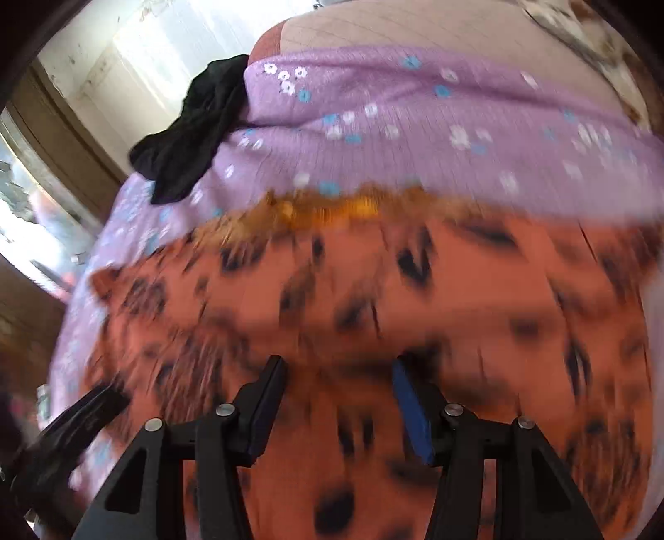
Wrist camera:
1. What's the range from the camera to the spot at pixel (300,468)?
80 mm.
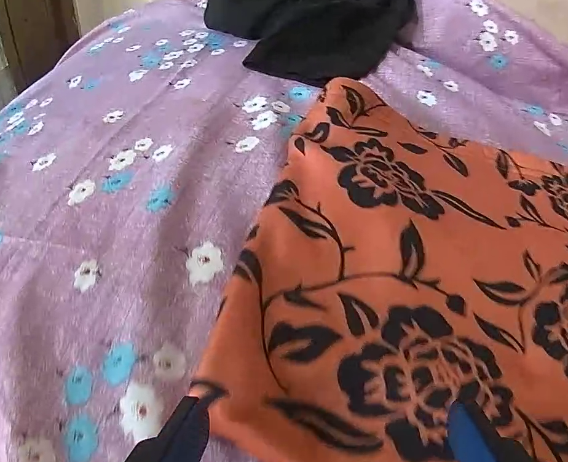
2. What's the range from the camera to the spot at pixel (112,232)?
224 mm.
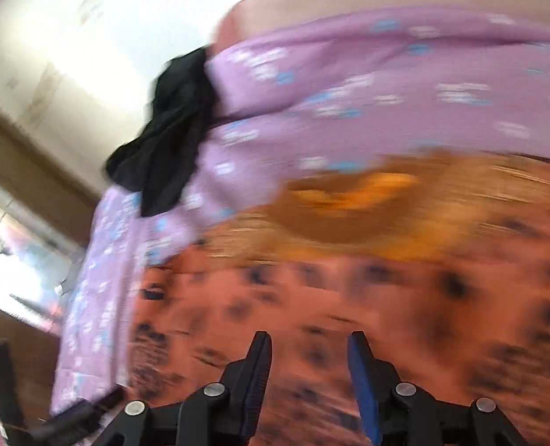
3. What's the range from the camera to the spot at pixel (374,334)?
114 mm.
